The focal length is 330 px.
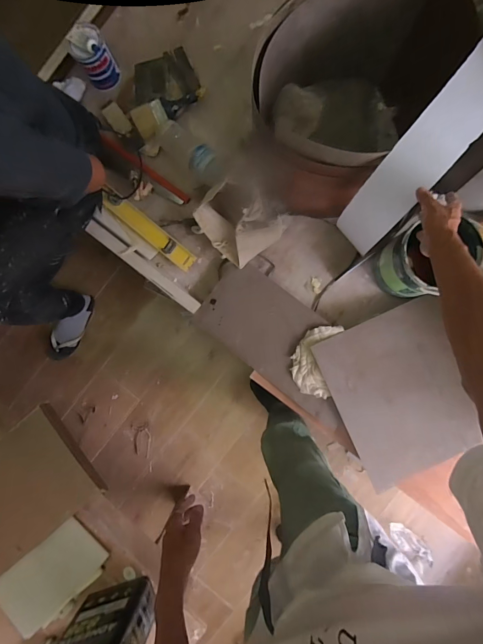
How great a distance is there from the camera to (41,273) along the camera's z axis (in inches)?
39.49

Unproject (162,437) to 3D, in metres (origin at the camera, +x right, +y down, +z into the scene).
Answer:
(-0.321, 0.471, 1.369)

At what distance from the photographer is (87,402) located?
1.391 m

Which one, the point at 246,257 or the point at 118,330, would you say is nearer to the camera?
the point at 246,257

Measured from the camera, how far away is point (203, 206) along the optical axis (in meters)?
0.869

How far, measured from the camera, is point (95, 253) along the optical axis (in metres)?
1.305

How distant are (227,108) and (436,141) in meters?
0.641

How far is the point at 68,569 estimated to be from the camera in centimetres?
78.9

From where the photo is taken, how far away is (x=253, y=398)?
1313mm

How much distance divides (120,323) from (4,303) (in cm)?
48.2

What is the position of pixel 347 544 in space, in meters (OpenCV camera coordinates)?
(0.144, 0.302, 0.455)

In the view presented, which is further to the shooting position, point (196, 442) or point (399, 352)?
point (196, 442)

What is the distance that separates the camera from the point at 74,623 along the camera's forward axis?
28.66 inches

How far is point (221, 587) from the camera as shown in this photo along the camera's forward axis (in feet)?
4.475

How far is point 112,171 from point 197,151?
30.6 cm

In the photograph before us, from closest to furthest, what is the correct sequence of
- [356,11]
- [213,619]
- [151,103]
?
[356,11], [151,103], [213,619]

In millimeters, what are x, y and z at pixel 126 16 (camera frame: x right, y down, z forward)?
(-362, -962, 1053)

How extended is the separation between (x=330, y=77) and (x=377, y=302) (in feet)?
2.072

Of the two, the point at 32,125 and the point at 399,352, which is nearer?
the point at 32,125

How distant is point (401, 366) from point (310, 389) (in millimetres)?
235

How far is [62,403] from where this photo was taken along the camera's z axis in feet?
4.519

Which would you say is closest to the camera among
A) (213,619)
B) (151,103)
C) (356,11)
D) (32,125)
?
(32,125)

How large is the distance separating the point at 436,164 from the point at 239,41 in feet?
2.621
